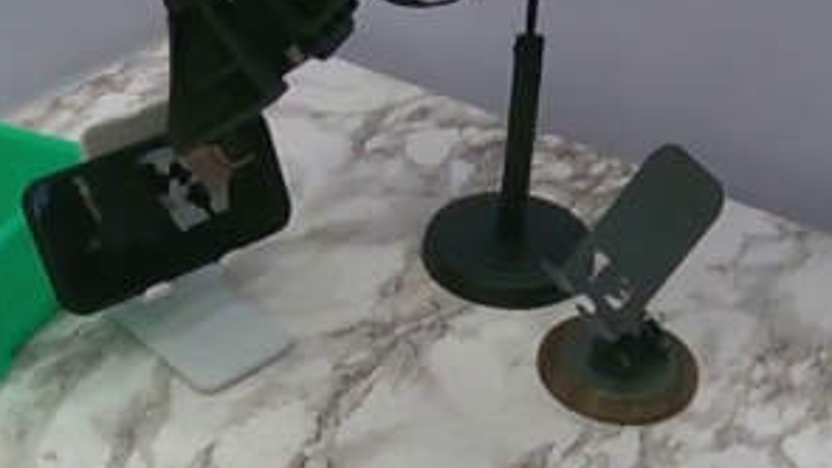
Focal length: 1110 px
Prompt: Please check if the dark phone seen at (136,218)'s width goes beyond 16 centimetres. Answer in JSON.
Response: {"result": false}

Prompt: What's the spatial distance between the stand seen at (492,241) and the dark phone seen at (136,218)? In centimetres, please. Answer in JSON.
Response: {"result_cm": 23.1}

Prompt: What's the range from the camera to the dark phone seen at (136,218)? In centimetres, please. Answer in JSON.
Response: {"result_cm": 59.1}

